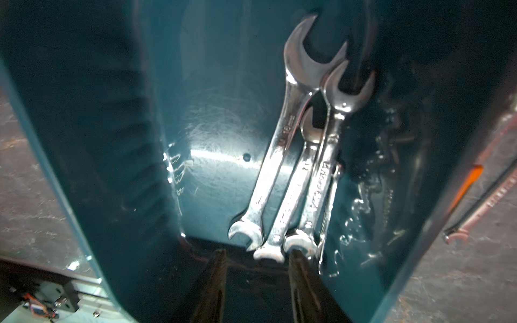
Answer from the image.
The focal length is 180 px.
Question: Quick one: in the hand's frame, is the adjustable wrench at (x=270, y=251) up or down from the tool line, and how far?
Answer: 6.0 centimeters down

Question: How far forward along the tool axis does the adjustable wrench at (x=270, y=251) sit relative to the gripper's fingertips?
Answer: 5.3 centimeters

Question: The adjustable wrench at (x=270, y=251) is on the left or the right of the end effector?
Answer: Right

